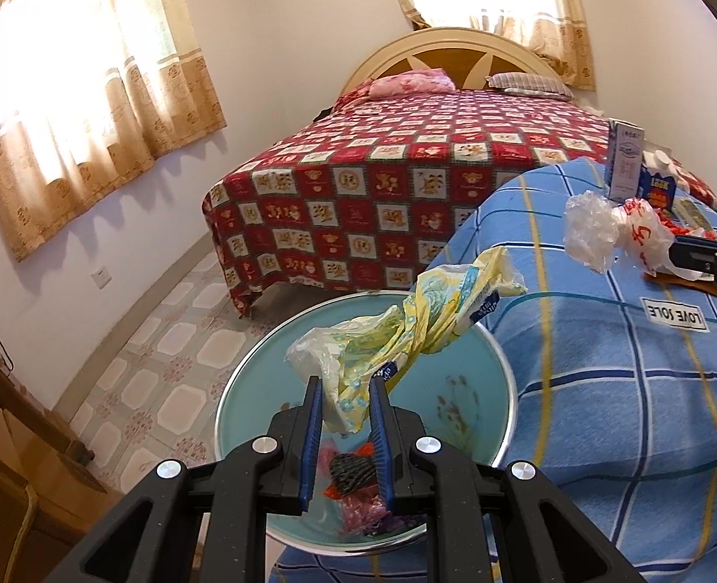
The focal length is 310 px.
[INFO] the arched wooden headboard at (452, 55) distance from viewpoint: 1.859 m
[INFO] the spot at pixel (527, 438) distance from lens: 0.177 m
[INFO] proximity winner the spot at pixel (301, 471) vs the spot at pixel (238, 340): The spot at pixel (301, 471)
[INFO] true distance the spot at pixel (122, 375) to the arched wooden headboard at (452, 55): 2.966 m
[INFO] range to the spot at pixel (566, 358): 0.182 m
[INFO] front-most of the spot at pixel (281, 90), the spot at pixel (95, 306): The spot at pixel (95, 306)
